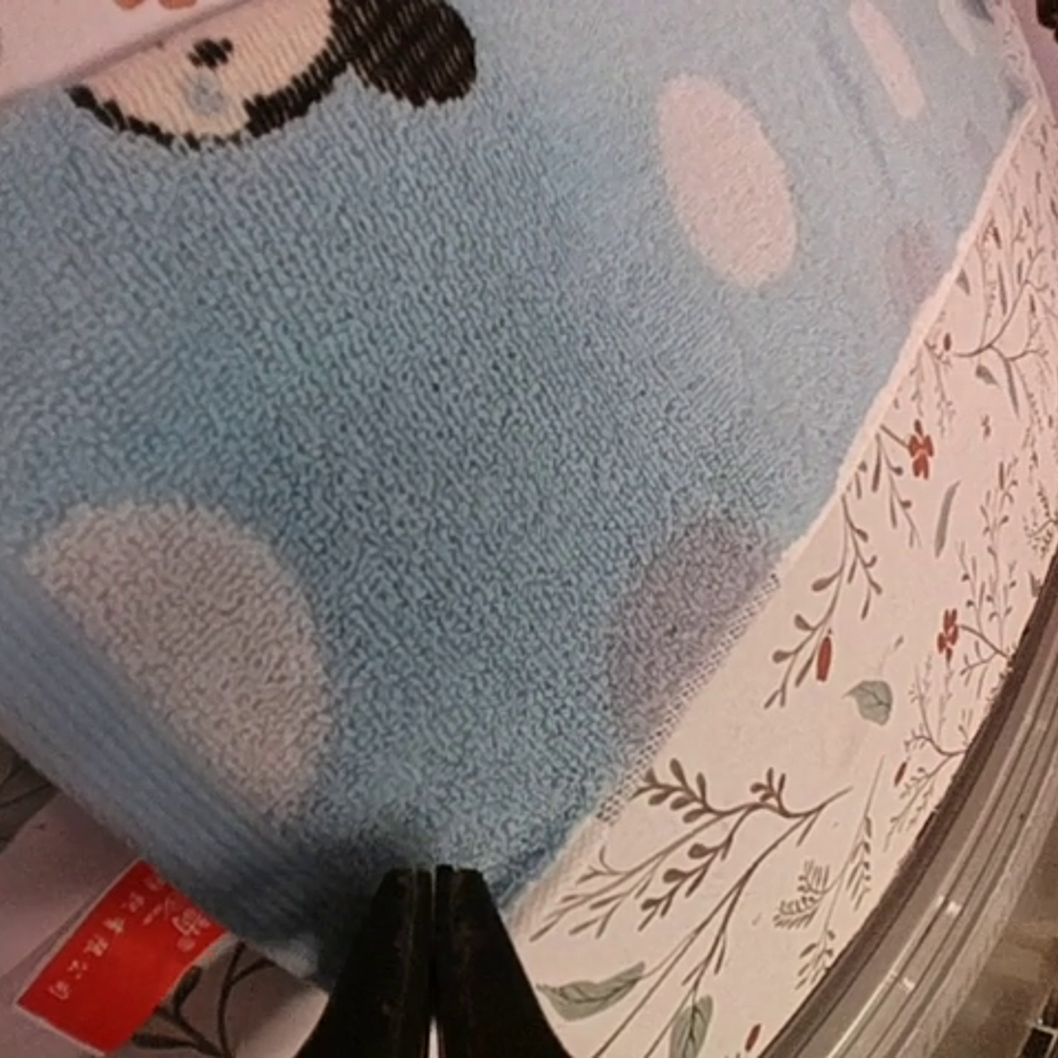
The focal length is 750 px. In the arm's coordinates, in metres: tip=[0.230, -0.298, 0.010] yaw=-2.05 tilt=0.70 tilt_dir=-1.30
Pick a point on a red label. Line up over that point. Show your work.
Red label: pixel (111, 981)
Where the gripper would land: (413, 882)
Error right in the image ~ -0.044 m
Error up in the image ~ -0.008 m
Image right, in the arm's axes = (cos(yaw), sin(yaw)) = (cos(-2.05), sin(-2.05)) = (-0.461, -0.887)
Image up, in the arm's axes = (-sin(yaw), cos(yaw)) = (0.887, -0.461)
Move = error right * image right + error up * image up = -0.044 * (-0.461, -0.887) + (-0.008) * (0.887, -0.461) = (0.013, 0.043) m
Target = tip + move = (0.230, -0.298) + (0.013, 0.043) = (0.243, -0.255) m
Distance to move = sqrt(0.013**2 + 0.043**2) = 0.045 m
Already lined up (within 0.02 m)? 0.045 >= 0.02, so no
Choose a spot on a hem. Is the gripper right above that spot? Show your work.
Hem: pixel (305, 926)
Where the gripper would land: (413, 882)
Error right in the image ~ -0.017 m
Error up in the image ~ -0.002 m
Image right, in the arm's axes = (cos(yaw), sin(yaw)) = (cos(-2.05), sin(-2.05)) = (-0.461, -0.887)
Image up, in the arm's axes = (-sin(yaw), cos(yaw)) = (0.887, -0.461)
Move = error right * image right + error up * image up = -0.017 * (-0.461, -0.887) + (-0.002) * (0.887, -0.461) = (0.006, 0.016) m
Target = tip + move = (0.230, -0.298) + (0.006, 0.016) = (0.236, -0.282) m
Distance to move = sqrt(0.006**2 + 0.016**2) = 0.017 m
Lined up (within 0.02 m)? 0.017 < 0.02, so yes
